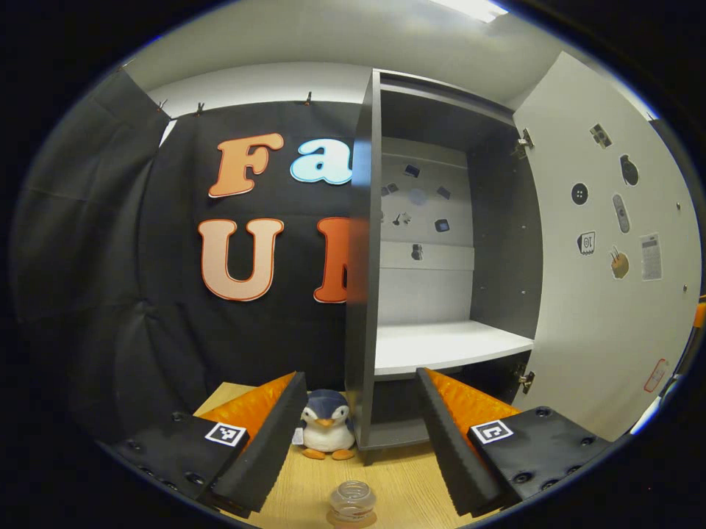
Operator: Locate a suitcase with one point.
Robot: I can't spot any suitcase.
